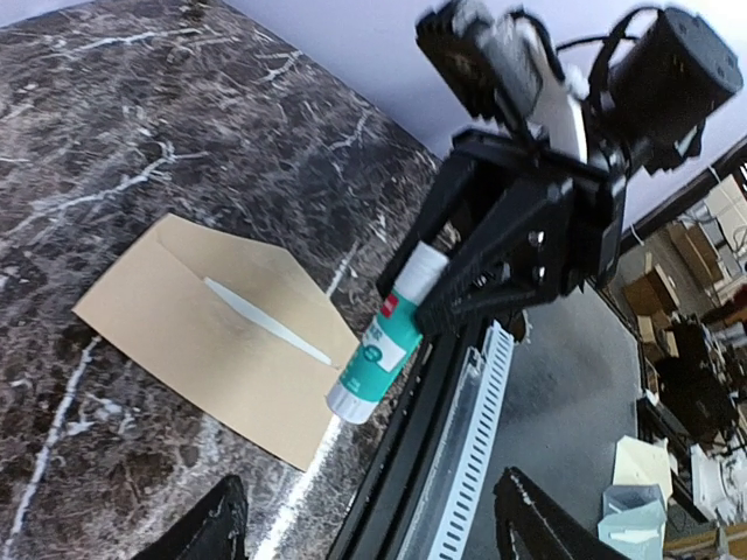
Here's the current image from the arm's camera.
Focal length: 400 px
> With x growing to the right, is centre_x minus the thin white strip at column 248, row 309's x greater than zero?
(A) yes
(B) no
A
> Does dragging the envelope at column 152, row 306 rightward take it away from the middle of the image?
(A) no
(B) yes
A
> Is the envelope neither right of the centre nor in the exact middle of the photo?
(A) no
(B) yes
B
